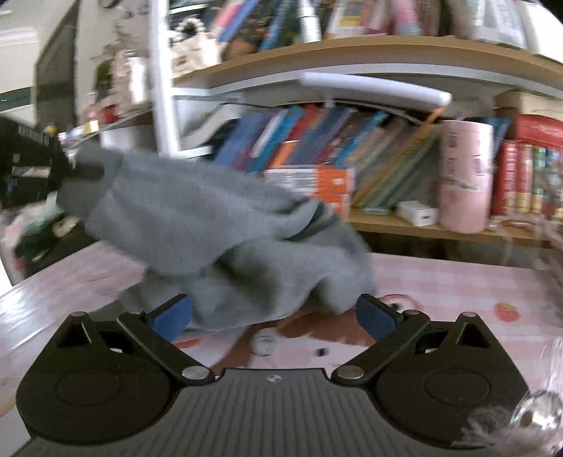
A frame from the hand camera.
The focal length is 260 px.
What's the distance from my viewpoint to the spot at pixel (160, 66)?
0.419m.
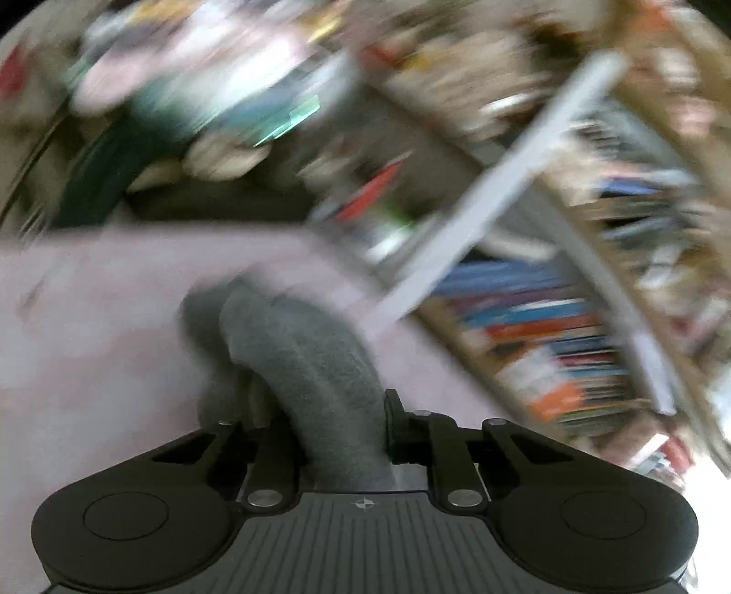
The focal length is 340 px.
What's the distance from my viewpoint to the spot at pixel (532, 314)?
0.546m.
